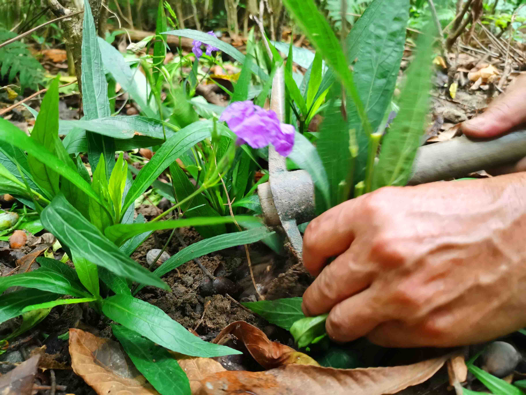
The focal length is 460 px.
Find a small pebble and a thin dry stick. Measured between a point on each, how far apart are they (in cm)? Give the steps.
Small pebble: pixel (500, 358), depth ≈ 28.0 cm
Thin dry stick: pixel (240, 229), depth ≈ 36.8 cm
Gap across the image ≈ 18.0 cm
Depth gap = 36.8 − 28.0 = 8.8 cm
Distance = √(gap across the image² + depth gap²) = √(18.0² + 8.8²) = 20.0 cm
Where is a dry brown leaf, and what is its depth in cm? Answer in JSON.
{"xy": [264, 347], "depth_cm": 29.7}
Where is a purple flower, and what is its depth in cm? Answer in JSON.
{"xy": [258, 127], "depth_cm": 26.4}
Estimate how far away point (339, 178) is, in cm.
30.3
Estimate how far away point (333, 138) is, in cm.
29.2
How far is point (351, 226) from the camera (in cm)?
26.2
